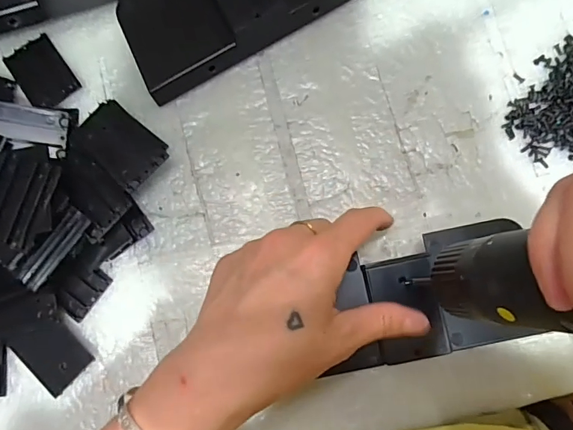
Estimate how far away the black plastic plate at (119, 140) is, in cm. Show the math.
Endpoints: (85, 119), (151, 175)
Actual size ≈ 5.7 cm
Size in the image = √((151 − 85)² + (175 − 119)²) = 87 px
Focal length ≈ 440 px
Depth = focal length × actual size ÷ size in the image = 440 × 5.7 ÷ 87 = 28.8 cm
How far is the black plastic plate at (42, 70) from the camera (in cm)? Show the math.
Endpoints: (22, 46), (61, 103)
Actual size ≈ 4.8 cm
Size in the image = √((61 − 22)² + (103 − 46)²) = 69 px
Depth = focal length × actual size ÷ size in the image = 440 × 4.8 ÷ 69 = 30.6 cm
